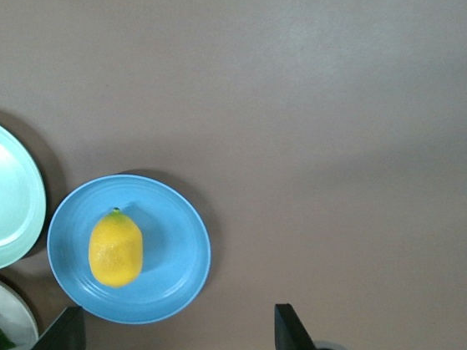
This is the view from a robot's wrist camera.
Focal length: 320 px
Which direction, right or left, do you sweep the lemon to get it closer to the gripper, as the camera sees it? Right.
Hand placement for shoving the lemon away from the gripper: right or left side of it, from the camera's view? Right.
